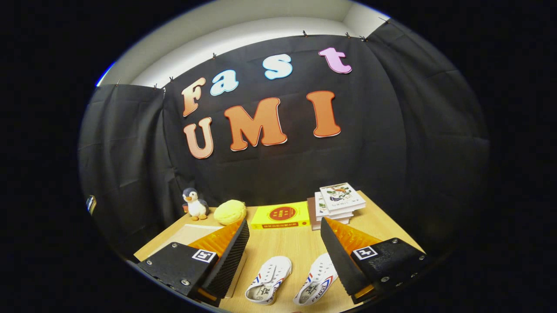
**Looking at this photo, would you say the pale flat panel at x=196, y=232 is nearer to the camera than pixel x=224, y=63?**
yes

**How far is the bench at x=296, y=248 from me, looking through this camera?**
400 millimeters

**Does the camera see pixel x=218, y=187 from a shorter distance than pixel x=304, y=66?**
no

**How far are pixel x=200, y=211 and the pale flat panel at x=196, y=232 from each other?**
352 millimeters

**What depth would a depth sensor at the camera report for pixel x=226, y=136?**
857 millimeters

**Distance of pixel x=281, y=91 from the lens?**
749 millimeters

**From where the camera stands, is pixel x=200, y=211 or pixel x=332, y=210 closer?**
pixel x=332, y=210

